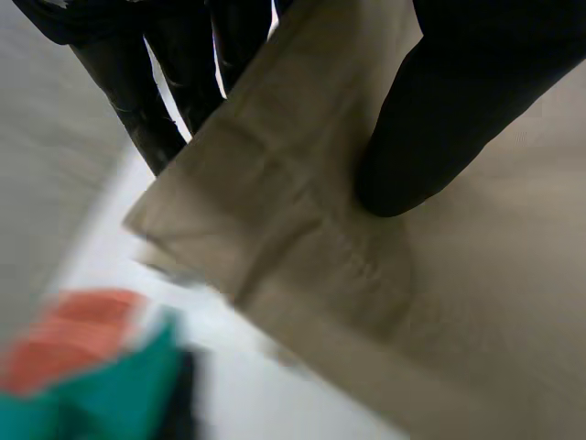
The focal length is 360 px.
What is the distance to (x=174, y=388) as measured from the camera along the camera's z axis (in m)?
0.233

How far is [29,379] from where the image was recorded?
1.038ft

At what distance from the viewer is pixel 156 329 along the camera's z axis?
0.905 ft

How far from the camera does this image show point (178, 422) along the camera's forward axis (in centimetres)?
22.2

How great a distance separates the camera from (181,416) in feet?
0.738

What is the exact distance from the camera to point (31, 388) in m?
0.313

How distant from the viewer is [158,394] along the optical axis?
0.741 ft

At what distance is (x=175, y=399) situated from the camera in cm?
23.0
